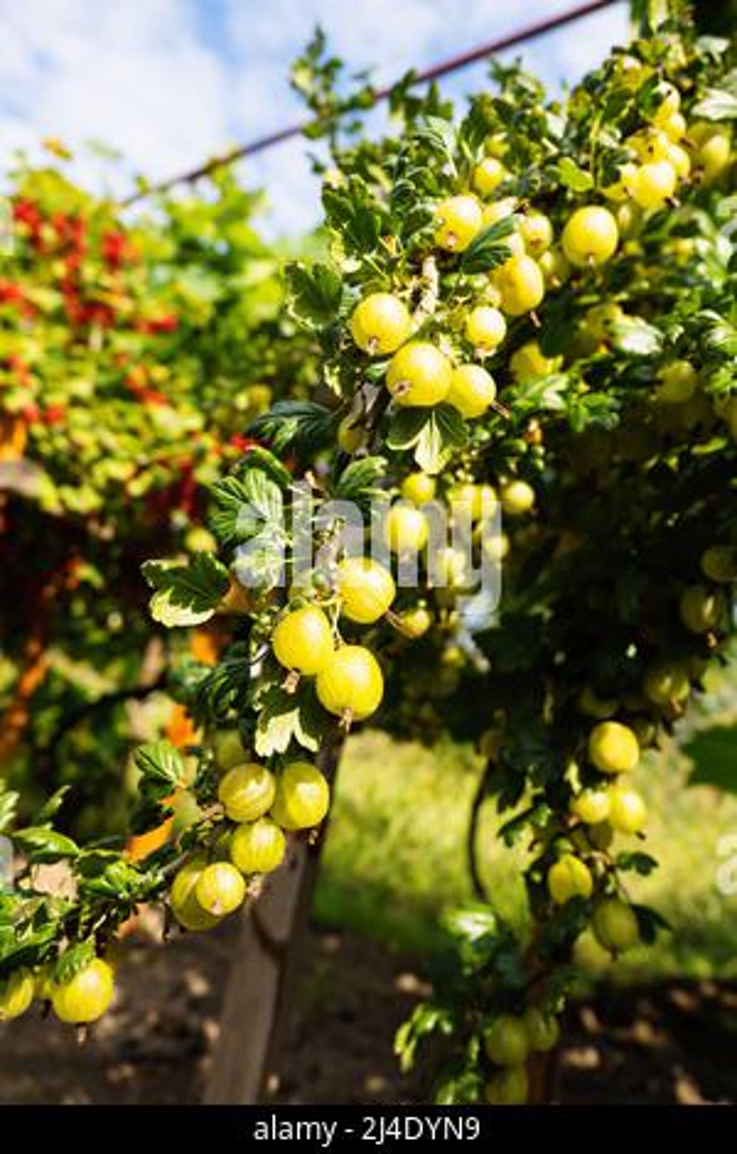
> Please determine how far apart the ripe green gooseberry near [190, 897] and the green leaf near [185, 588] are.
8.7 cm
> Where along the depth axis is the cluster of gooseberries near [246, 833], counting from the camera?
35.2 cm
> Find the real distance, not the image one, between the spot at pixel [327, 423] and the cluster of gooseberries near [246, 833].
12.7 cm
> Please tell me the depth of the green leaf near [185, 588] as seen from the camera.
36.5 cm
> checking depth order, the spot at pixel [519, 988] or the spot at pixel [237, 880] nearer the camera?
the spot at pixel [237, 880]
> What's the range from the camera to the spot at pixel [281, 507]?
35.7 cm
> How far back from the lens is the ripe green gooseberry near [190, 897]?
34.9 cm
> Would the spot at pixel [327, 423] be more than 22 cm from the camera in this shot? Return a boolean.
true
